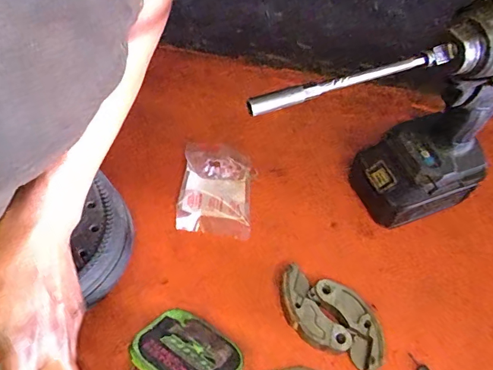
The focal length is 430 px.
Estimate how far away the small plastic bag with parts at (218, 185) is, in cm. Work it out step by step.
Endpoints: (213, 145), (213, 234)
True size ≈ 9.9 cm
Size in the image = 234 - 145 = 89 px
Distance from the camera = focal length · true size / size in the image = 430 · 9.9 / 89 = 47.8 cm
